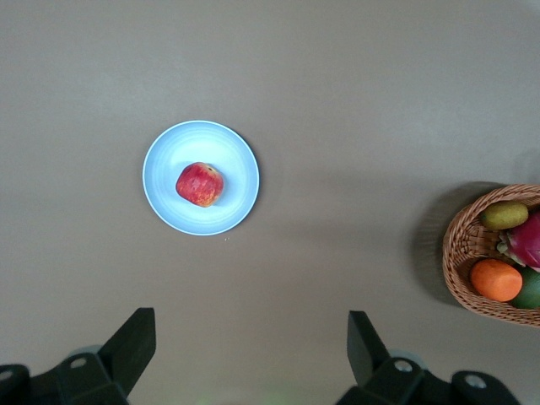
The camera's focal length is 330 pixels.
The breadth of the blue plate at (188, 143) is about 199 mm.
The breadth of the apple at (199, 183) is about 69 mm.
